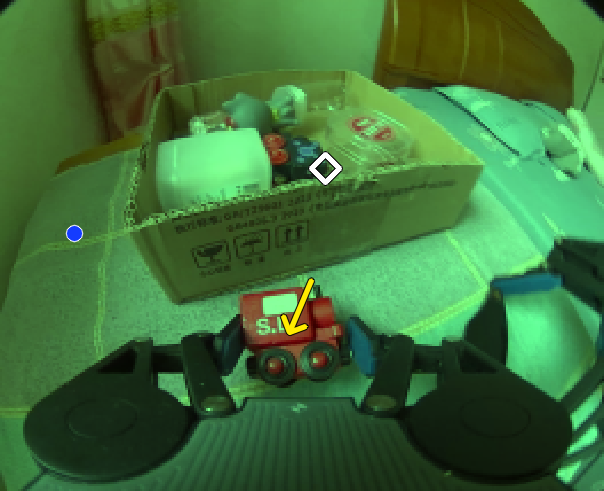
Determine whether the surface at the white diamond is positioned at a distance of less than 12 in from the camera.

Yes.

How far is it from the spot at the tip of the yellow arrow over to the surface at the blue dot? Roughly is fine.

9 in.

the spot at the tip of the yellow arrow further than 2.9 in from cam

Yes.

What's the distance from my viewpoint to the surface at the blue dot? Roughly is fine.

8 in.

